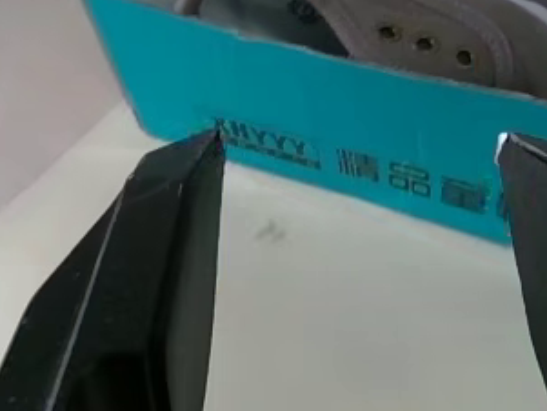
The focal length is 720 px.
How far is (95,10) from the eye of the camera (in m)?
0.263

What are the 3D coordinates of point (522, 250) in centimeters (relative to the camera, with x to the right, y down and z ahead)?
(3.3, 0.6, 9.4)

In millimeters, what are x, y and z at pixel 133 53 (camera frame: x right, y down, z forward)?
(-55, -59, 275)

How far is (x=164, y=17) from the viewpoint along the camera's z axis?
243mm

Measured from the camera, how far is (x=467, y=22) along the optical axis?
24.6cm

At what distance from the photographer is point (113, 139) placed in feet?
1.096

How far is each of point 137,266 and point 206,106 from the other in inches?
8.56

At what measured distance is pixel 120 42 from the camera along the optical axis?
0.272 meters

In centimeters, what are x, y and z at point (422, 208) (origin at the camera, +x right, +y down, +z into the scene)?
(5.7, 0.1, 27.1)

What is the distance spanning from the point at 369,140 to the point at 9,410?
200 millimetres

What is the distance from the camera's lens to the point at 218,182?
97 mm

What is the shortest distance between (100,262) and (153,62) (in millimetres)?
215

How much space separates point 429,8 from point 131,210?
0.663 feet

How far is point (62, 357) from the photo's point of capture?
2.48 inches

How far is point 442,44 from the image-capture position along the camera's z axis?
0.252 metres

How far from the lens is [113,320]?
2.51 inches
